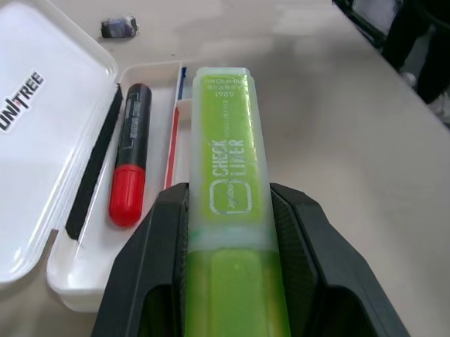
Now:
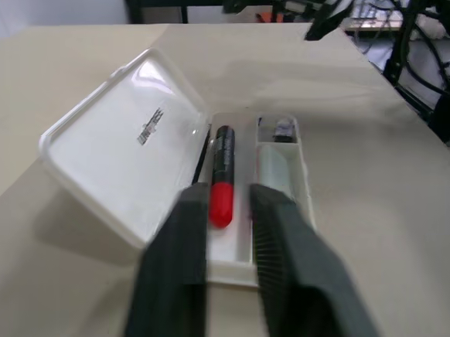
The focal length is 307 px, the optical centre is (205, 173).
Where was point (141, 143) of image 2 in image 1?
[3, 127]
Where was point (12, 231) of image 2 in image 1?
out of view
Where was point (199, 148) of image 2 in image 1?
[103, 119]
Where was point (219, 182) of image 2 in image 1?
[123, 164]
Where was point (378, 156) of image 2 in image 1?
[322, 102]
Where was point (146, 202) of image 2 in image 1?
[12, 211]
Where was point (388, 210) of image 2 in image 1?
[333, 171]
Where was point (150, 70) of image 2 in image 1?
[17, 19]
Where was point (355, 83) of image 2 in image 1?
[298, 12]
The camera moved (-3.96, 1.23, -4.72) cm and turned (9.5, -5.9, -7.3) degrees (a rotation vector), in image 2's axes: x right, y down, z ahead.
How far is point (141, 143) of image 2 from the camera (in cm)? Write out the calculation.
Match in image 1: (3, 127)
Lens distortion: small
With the camera's turn undone = (3, 127) rotated by (-9.5, 5.9, 7.3) degrees = (52, 158)
Parallax in x = 52 - 141 = -89 px
Pixels from centre = 52 - 205 = -153 px
Depth = (focal length * move right - pixels from centre * move ahead) / parallax = (307 * (-3.96) - (-153) * (-4.72)) / (-89) = (-1215.72 - 722.16) / (-89) = -1937.88 / (-89) = 21.8 cm
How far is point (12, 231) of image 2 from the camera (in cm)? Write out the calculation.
Match in image 1: out of view, so can't triangulate
Depth by eye ~ 21.4 cm
